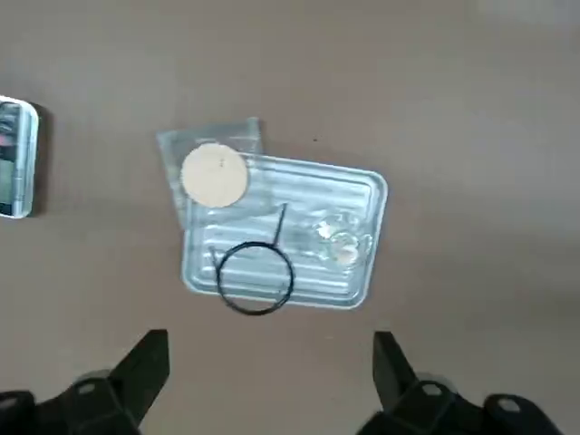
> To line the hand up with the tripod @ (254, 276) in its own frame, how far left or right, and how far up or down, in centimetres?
5.0cm left, 6.9cm down
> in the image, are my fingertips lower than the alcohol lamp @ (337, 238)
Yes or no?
yes
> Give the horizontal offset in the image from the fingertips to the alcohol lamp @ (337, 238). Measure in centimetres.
6.6cm right
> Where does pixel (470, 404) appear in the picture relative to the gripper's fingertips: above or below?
below
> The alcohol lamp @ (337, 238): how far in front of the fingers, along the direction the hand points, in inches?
13.2in
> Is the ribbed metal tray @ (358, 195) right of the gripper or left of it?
right
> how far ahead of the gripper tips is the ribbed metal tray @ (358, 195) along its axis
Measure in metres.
0.332m
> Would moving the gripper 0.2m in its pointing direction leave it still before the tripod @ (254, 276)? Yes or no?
yes
